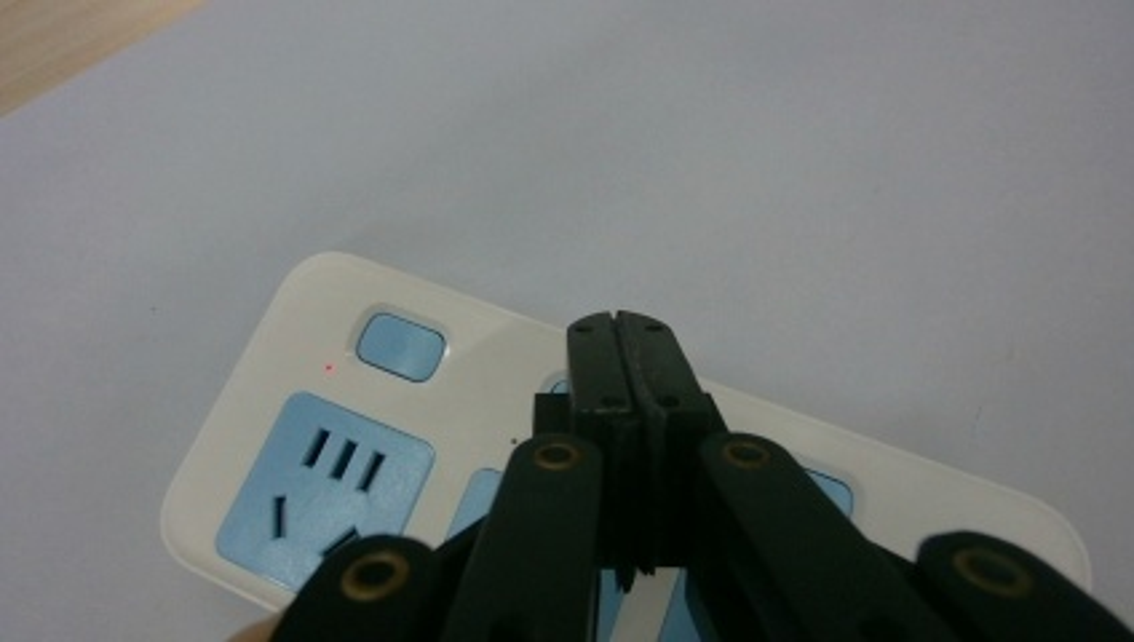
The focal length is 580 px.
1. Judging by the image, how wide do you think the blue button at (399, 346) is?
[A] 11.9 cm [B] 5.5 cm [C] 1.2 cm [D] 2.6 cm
[C]
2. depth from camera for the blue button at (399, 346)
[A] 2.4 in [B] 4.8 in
[B]
